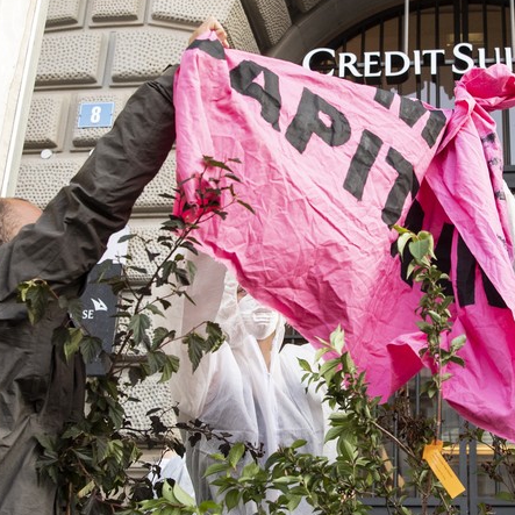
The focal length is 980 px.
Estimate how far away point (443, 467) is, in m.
2.199
